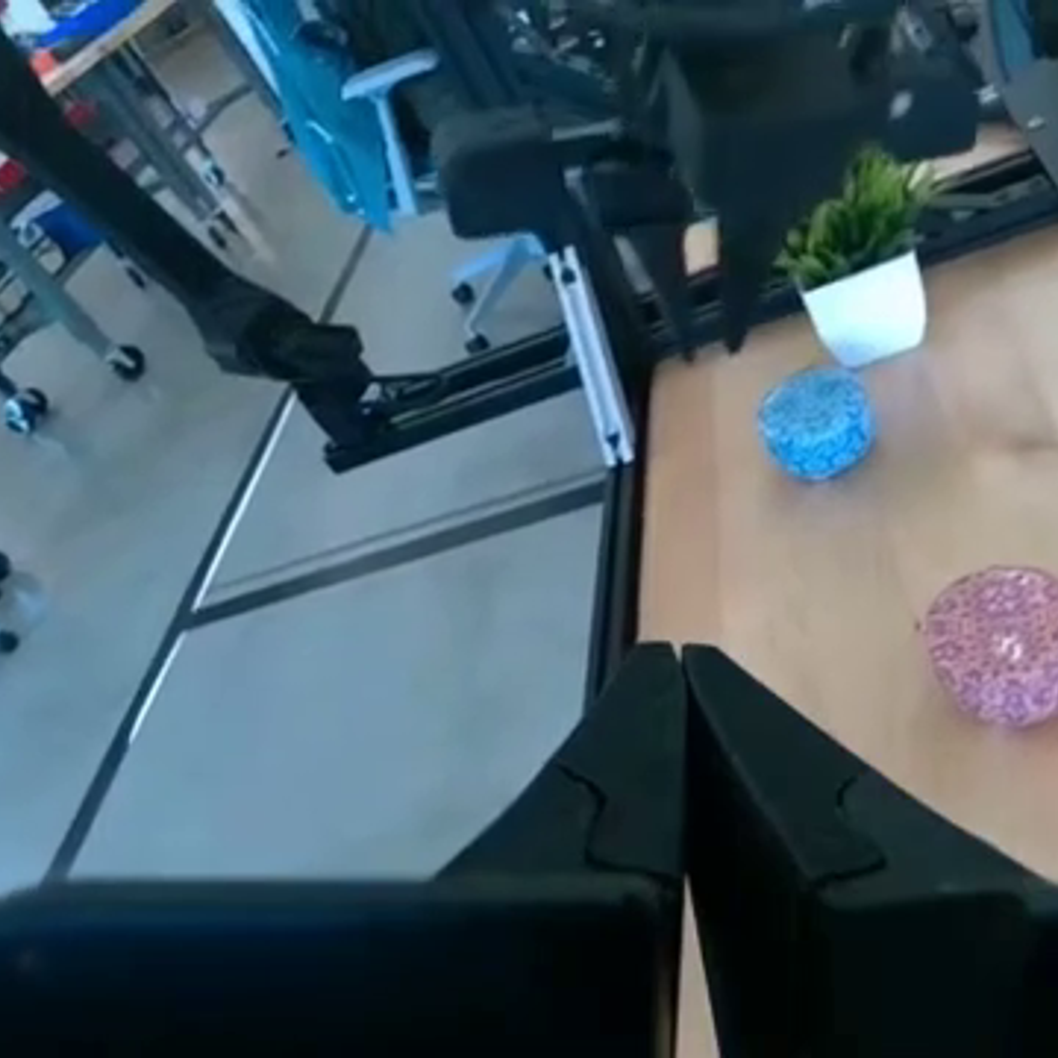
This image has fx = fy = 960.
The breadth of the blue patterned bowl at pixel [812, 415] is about 5.8cm.
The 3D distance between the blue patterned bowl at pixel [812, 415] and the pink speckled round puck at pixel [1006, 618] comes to 17.9cm.
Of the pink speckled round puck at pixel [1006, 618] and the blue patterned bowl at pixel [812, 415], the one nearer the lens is the pink speckled round puck.
